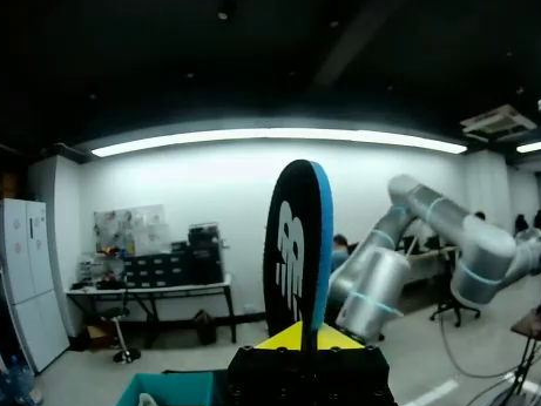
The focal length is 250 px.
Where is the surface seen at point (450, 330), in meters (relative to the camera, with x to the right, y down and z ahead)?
(1.925, 1.372, 1.911)

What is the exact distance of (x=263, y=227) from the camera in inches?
126.49

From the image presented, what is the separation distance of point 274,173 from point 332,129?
0.967 meters

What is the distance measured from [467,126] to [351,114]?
176.9cm

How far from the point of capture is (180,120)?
9.626ft

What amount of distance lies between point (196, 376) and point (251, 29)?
8.930 feet

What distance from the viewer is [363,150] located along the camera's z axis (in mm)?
3562

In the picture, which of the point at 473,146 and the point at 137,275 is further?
the point at 473,146

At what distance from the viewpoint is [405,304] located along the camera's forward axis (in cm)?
291.6

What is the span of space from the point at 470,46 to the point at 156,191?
14.214 ft

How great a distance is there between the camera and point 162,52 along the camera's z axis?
87.53 inches

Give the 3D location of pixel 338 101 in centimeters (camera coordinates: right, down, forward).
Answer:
(91.1, -146.5, 322.7)

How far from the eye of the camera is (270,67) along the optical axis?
283.9cm

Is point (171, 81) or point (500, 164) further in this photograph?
point (500, 164)

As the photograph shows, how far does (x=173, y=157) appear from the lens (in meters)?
3.230

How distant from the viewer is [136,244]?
8.734 feet

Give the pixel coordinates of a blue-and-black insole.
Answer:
[299, 251]

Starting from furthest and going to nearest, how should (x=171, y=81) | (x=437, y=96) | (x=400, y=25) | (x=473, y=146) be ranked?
(x=473, y=146) > (x=437, y=96) > (x=171, y=81) > (x=400, y=25)
